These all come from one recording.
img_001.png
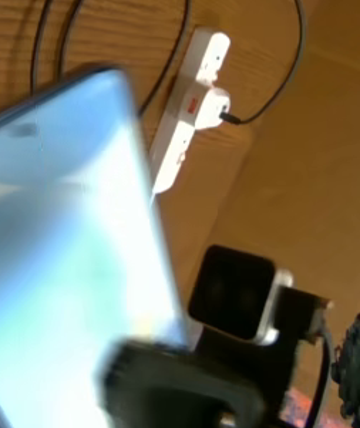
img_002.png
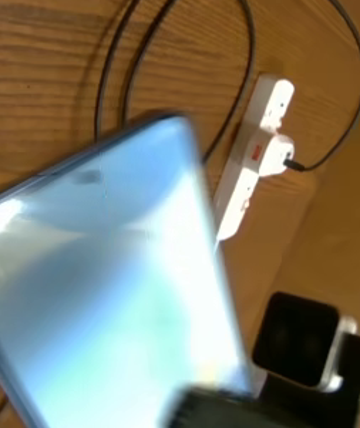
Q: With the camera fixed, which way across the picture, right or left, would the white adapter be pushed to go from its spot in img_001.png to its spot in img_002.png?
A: right
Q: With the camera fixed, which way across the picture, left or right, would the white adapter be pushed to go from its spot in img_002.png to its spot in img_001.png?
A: left
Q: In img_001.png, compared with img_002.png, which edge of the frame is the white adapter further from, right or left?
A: right
